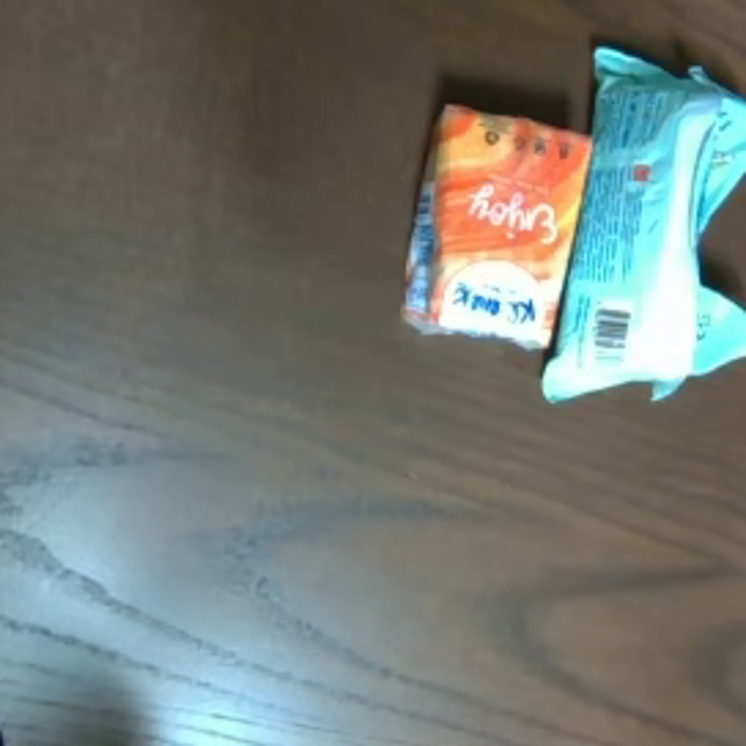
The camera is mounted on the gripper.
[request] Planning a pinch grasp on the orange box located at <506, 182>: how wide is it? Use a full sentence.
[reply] From the image, the width of the orange box located at <506, 182> is estimated at 53 mm.
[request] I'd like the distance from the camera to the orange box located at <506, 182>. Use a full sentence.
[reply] The depth of the orange box located at <506, 182> is 297 mm.
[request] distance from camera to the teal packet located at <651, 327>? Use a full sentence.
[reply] The distance from the camera to the teal packet located at <651, 327> is 313 mm.
